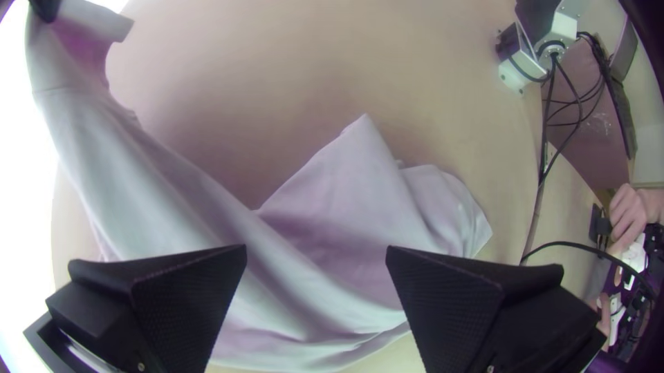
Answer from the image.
- Given the spot at x=257, y=254 and the spot at x=357, y=90, return the one farther from the camera.
= spot at x=357, y=90
- How far back from the lens is the spot at x=384, y=241? I need it in cm. Digits only.
= 17.4
- Let me know the depth of the spot at x=131, y=202. I need it in cm. Digits only.
= 10.7
